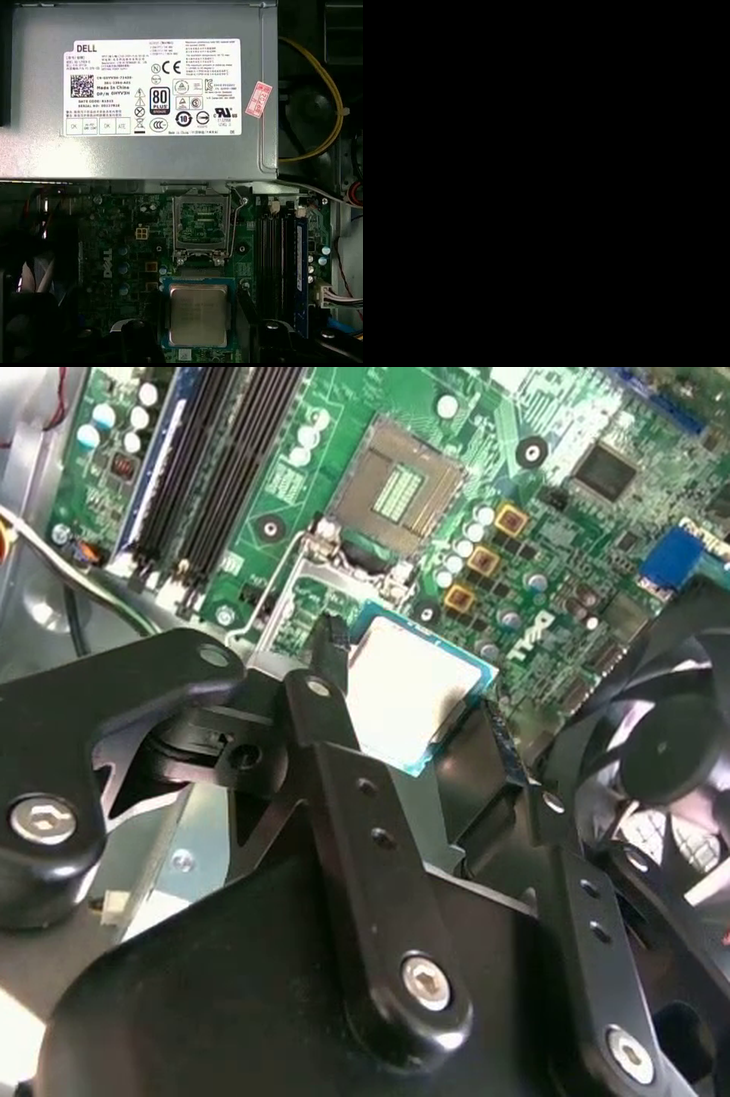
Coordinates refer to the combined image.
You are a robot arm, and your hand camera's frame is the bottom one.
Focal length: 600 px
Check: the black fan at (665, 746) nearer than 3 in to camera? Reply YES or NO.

NO

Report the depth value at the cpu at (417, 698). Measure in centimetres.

15.1 cm

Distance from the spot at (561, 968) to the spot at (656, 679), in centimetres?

16.8 cm

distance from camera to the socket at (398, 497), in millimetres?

235 mm

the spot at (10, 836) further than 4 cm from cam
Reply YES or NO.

YES

